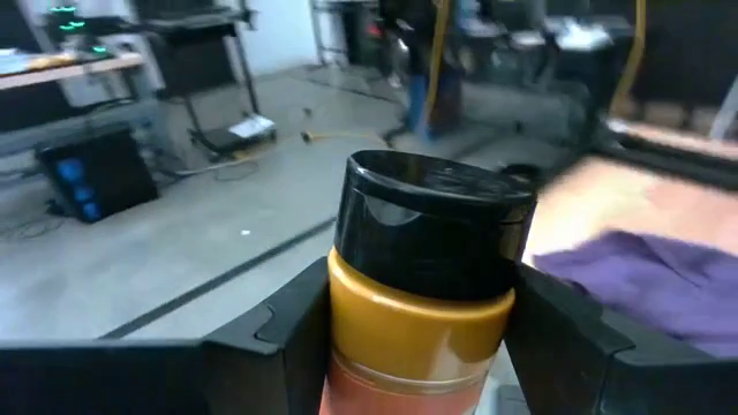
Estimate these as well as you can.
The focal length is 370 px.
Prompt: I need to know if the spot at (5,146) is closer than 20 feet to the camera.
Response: Yes

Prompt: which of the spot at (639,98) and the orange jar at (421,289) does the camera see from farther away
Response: spot at (639,98)

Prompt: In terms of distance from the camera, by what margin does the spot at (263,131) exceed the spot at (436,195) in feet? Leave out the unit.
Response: 9.4

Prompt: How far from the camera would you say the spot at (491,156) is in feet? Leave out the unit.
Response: 8.3

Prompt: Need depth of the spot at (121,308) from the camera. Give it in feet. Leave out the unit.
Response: 5.3

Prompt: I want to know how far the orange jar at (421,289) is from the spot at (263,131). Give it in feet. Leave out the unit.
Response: 10.0

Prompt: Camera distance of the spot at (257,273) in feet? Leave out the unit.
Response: 5.6

